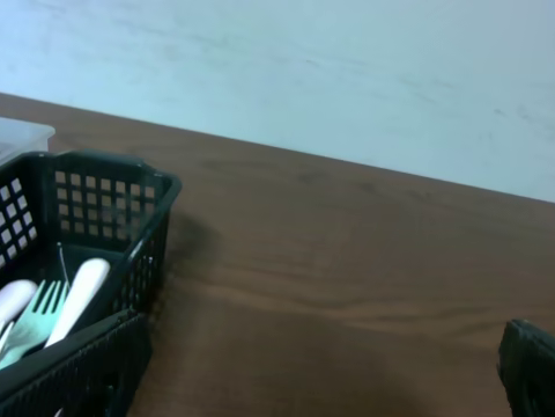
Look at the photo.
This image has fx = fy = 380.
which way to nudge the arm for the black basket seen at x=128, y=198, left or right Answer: Left.
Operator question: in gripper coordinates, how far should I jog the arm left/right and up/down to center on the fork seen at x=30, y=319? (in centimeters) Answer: Left by 20.6 centimeters; down by 10.9 centimeters.
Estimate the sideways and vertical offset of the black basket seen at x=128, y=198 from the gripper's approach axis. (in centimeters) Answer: Left by 16.6 centimeters; down by 5.5 centimeters.
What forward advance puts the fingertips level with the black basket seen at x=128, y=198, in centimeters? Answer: Approximately 22.1 centimeters.
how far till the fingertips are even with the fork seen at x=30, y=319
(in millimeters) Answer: Approximately 132 millimeters.
